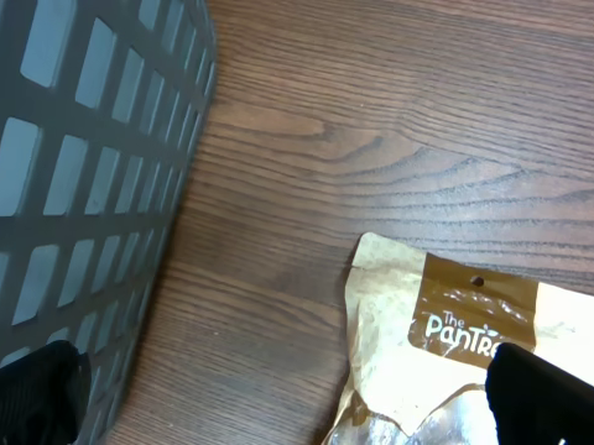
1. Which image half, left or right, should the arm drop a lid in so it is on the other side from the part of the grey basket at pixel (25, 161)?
right
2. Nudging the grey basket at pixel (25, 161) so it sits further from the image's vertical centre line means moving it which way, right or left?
left
